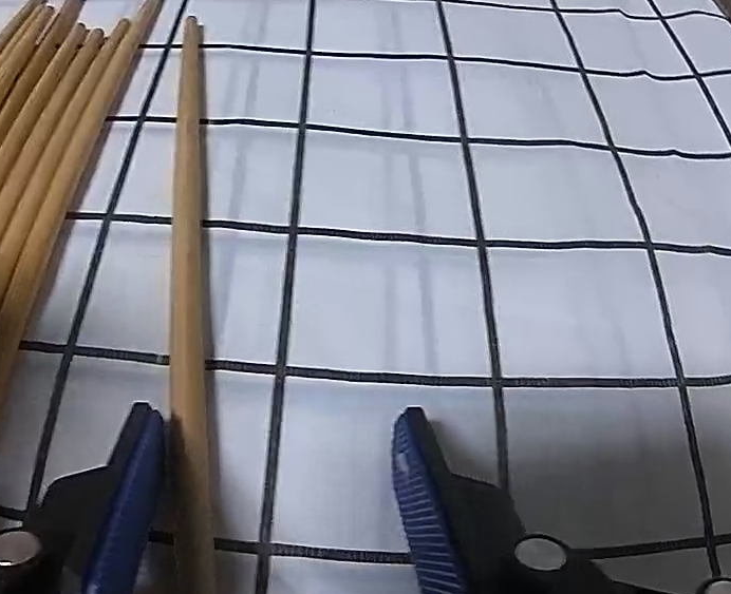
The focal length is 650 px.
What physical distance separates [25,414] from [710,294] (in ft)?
0.546

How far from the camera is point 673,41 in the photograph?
215mm

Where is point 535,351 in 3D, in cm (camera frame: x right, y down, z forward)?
(3.8, 1.2, 14.3)

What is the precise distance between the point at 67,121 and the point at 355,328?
102mm

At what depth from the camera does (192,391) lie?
12.7cm

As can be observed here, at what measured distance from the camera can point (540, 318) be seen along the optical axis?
0.148 metres

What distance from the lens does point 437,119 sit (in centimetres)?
18.5

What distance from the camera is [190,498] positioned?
11.4cm

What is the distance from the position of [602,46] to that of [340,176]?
0.390 ft

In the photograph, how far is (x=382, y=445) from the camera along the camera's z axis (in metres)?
0.128

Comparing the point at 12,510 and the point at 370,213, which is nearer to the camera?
the point at 12,510

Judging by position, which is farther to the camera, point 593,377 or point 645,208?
point 645,208

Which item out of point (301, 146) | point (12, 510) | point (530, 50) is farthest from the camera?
point (530, 50)

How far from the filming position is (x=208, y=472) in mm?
120

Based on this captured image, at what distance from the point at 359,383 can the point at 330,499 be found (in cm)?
2.6

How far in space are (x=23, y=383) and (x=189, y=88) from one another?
10.1 cm

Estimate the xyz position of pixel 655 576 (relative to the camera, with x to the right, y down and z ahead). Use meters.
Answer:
(0.061, 0.056, 0.115)

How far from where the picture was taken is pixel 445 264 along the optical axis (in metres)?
0.156

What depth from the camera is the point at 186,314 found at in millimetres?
137

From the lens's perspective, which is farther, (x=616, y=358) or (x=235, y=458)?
(x=616, y=358)

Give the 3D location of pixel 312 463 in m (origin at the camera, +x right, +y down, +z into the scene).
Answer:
(-0.010, 0.033, 0.124)

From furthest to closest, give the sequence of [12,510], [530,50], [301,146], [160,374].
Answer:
[530,50] → [301,146] → [160,374] → [12,510]

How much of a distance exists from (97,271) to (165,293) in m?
0.018
